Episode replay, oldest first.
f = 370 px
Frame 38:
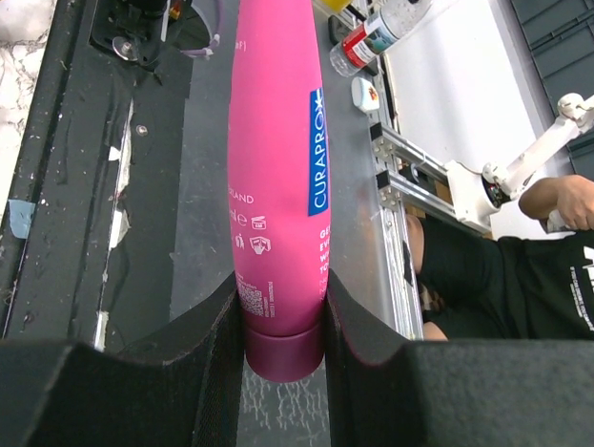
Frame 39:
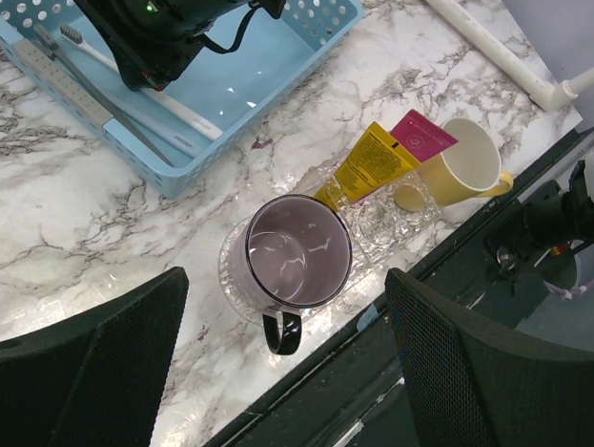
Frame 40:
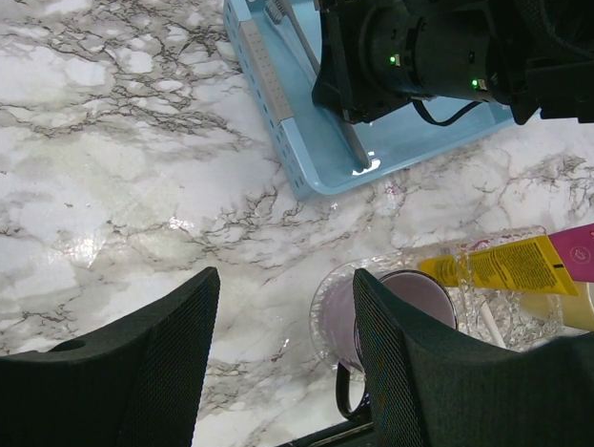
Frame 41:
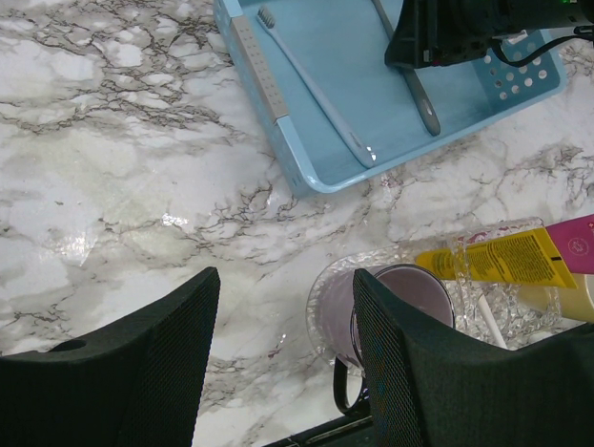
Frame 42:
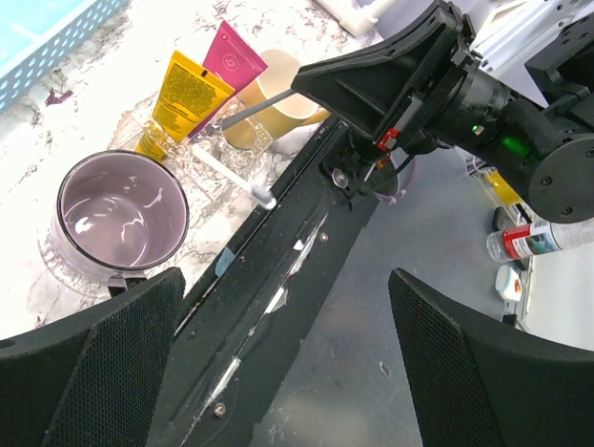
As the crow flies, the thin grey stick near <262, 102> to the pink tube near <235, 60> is 0.06 m.
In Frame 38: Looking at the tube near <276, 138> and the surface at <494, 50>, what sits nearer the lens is the tube near <276, 138>.
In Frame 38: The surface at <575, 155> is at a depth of 1.72 m.
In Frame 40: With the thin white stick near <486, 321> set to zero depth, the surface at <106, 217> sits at -0.08 m.
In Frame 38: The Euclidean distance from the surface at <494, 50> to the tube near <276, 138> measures 2.54 m.
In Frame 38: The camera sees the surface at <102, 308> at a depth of 0.32 m.
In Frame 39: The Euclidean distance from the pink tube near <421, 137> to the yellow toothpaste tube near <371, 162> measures 0.05 m.
